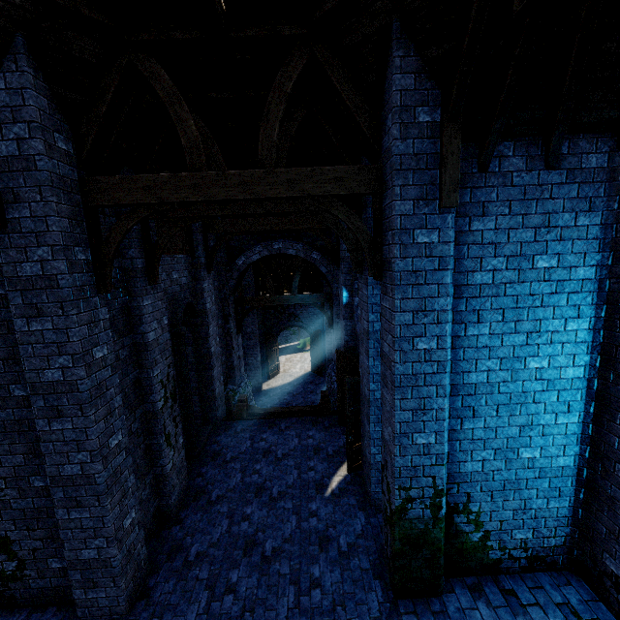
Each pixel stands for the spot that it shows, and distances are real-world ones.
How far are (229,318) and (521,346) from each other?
10.6 meters

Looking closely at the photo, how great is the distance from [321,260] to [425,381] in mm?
9033

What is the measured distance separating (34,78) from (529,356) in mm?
7731

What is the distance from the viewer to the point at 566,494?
5.23 m

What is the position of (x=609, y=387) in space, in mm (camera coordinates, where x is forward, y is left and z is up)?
(4676, -4522, -1162)

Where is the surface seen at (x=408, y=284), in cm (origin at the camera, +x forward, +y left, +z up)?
(427, -135, 35)

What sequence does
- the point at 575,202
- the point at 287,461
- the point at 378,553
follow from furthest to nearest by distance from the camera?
the point at 287,461, the point at 378,553, the point at 575,202

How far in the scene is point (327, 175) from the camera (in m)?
4.55

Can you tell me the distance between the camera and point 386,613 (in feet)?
16.4

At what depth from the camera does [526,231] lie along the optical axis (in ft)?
14.6

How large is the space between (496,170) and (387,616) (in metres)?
7.02

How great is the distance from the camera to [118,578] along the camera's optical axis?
4980 millimetres

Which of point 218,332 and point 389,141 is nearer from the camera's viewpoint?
point 389,141

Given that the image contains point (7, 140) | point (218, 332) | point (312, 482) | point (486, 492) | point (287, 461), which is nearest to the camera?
point (7, 140)

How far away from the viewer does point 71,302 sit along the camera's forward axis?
424cm

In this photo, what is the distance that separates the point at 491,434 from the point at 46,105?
26.0 ft

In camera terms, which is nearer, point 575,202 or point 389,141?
point 389,141

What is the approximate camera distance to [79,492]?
4699mm

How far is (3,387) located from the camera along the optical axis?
15.4 feet

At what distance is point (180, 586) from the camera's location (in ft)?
18.2

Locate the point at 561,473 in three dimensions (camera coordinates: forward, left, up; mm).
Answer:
(5160, -4185, -2717)

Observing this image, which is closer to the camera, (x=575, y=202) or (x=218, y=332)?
(x=575, y=202)

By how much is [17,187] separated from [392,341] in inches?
210
